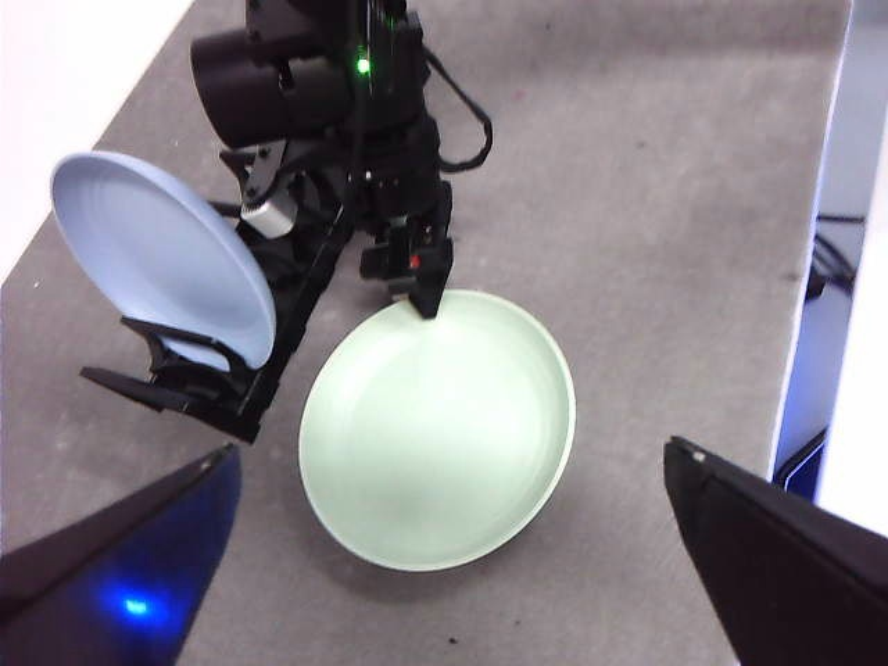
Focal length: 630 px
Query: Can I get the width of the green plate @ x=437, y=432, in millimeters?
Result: 202
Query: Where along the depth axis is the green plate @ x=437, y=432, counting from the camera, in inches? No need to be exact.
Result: 18
